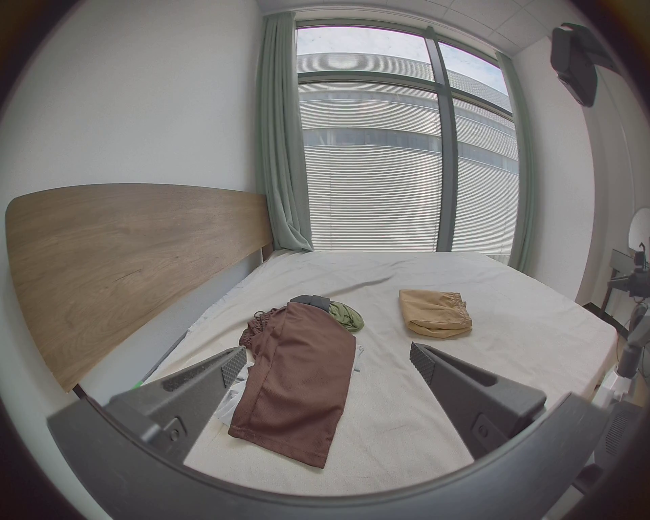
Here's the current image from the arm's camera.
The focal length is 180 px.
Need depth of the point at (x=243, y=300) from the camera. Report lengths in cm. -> about 67.6 cm
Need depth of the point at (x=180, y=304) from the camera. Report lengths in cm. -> about 49.0 cm
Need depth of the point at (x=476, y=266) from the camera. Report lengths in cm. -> about 102.1 cm
